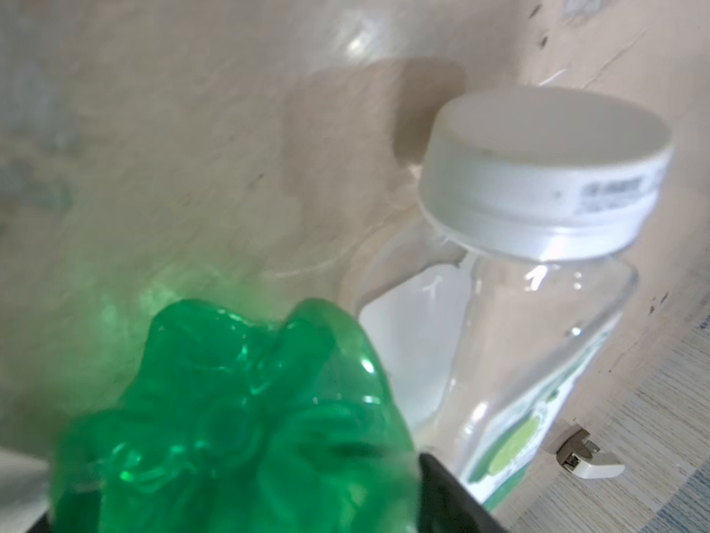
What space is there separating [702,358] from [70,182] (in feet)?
2.999

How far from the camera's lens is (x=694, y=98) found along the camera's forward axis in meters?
0.205

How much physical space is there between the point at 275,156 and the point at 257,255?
2.1cm

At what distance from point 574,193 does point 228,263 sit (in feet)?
0.204

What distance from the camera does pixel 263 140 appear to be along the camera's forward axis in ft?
0.234

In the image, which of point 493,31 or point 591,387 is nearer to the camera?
point 493,31

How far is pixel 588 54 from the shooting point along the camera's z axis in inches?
5.16

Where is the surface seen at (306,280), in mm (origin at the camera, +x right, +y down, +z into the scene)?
(-13, 3, 99)

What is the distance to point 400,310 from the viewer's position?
0.136 meters

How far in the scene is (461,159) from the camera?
0.077m

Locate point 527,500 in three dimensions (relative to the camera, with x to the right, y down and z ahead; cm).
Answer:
(23.7, 31.6, 66.4)

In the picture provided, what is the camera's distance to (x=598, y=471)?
545 millimetres

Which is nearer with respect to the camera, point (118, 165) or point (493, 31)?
point (118, 165)

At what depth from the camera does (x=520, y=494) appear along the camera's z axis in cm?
58.5

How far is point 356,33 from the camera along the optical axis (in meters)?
0.073

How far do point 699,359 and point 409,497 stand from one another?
84.8 cm

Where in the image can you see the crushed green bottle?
(240,455)

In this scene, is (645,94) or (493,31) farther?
(645,94)
